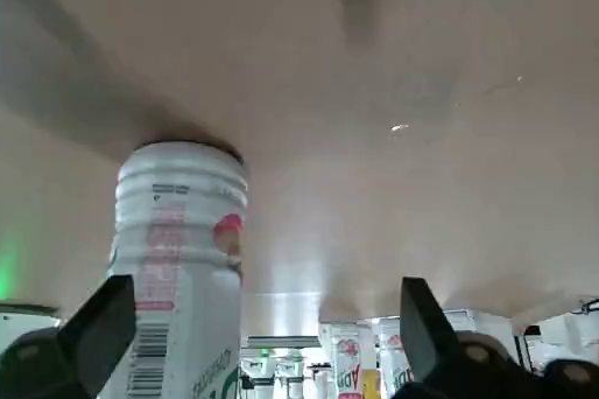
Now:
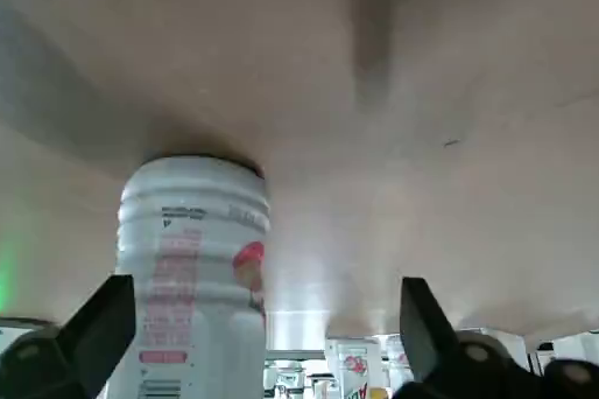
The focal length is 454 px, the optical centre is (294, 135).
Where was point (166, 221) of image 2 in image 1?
[155, 196]
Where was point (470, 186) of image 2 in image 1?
[425, 165]
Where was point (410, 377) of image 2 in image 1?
[404, 363]
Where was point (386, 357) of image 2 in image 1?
[378, 342]
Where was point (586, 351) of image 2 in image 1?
[570, 333]
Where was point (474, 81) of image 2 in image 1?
[409, 73]
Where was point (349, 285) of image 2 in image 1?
[333, 265]
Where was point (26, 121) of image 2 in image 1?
[35, 112]
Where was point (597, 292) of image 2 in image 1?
[567, 270]
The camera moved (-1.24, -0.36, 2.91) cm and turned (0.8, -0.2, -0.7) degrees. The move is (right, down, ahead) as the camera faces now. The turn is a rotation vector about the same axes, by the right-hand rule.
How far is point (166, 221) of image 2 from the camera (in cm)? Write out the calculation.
Same point in image 1: (155, 196)
Lens distortion: small
Corrected for the turn = (155, 196) rotated by (-0.8, 0.2, 0.7) degrees = (156, 201)
Shift in y = 201 - 221 = -20 px
Pixels from centre = 201 - 135 = 66 px
Depth = (focal length * move down - pixels from centre * move ahead) / shift = (454 * (-0.36) - 66 * 2.91) / (-20) = (-163.44 - 192.06) / (-20) = -355.5 / (-20) = 17.8 cm
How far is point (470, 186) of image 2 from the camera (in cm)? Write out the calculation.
Same point in image 1: (425, 165)
Lens distortion: small
Corrected for the turn = (425, 165) rotated by (-0.8, 0.2, 0.7) degrees = (426, 173)
Shift in x = 426 - 470 = -44 px
Pixels from centre = 426 - 294 = 132 px
Depth = (focal length * move right - pixels from centre * move ahead) / shift = (454 * (-1.24) - 132 * 2.91) / (-44) = (-562.96 - 384.12) / (-44) = -947.08 / (-44) = 21.5 cm
